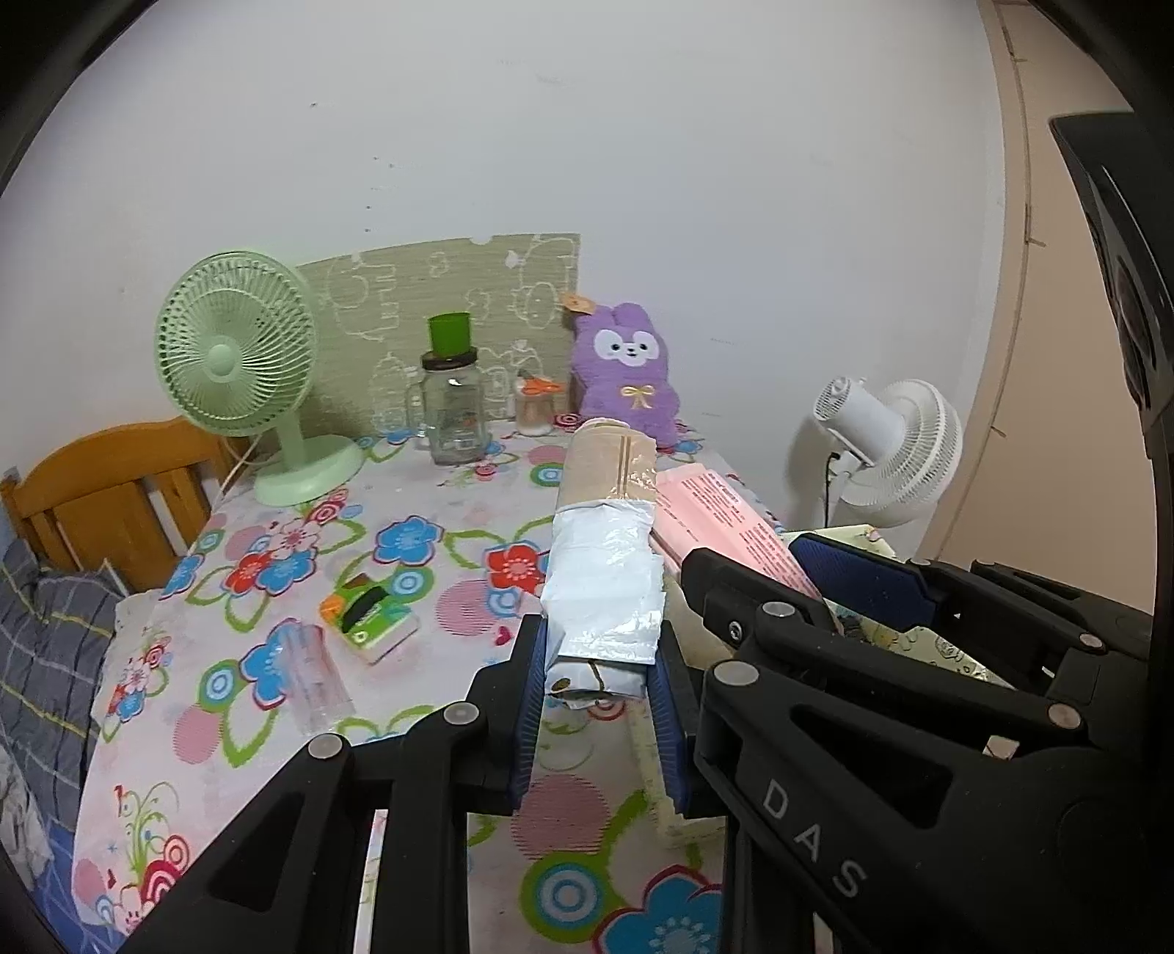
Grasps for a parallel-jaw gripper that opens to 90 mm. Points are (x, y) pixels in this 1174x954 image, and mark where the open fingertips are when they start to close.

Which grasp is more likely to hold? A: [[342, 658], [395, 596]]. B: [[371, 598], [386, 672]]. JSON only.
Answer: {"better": "A", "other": "finger_hits_object"}

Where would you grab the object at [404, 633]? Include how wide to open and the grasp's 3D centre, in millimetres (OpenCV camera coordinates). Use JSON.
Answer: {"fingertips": [[334, 652], [401, 597]], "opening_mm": 77, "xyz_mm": [-182, 90, 329]}

